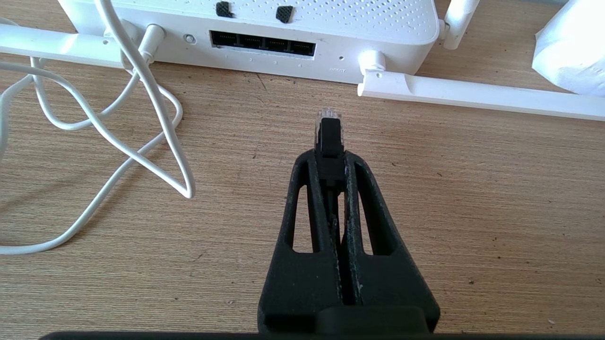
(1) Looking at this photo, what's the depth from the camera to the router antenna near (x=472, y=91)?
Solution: 16.2 centimetres
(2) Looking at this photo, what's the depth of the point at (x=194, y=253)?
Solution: 13.2 centimetres
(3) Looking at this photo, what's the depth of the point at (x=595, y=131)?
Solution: 19.2 centimetres
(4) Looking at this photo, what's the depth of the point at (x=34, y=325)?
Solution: 11.4 centimetres
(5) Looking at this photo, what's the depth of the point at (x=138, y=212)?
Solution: 13.6 centimetres
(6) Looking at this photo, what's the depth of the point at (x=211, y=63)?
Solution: 17.4 centimetres
